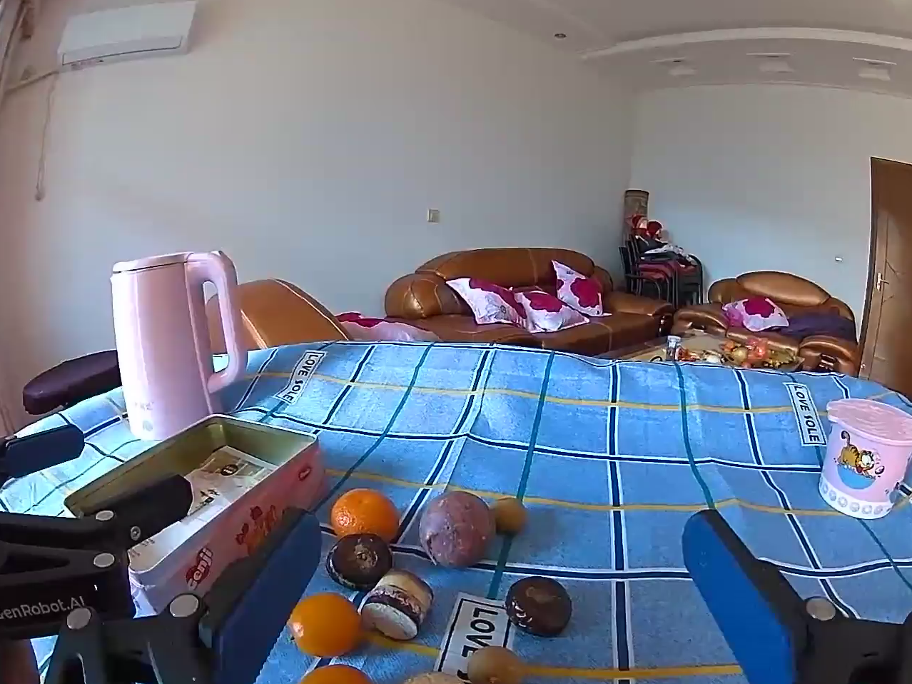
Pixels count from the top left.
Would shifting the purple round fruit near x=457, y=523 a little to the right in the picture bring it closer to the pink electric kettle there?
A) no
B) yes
A) no

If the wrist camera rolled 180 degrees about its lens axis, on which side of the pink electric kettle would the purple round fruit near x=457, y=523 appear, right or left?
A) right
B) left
B) left

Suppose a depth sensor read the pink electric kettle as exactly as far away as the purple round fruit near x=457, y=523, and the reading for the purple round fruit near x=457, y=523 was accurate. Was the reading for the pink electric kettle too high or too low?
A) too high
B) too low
B) too low

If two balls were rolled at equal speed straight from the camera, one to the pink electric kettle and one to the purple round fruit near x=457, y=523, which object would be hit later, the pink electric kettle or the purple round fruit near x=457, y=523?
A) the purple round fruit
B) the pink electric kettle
B) the pink electric kettle

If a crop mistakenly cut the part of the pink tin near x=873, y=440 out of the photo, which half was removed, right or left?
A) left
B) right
B) right

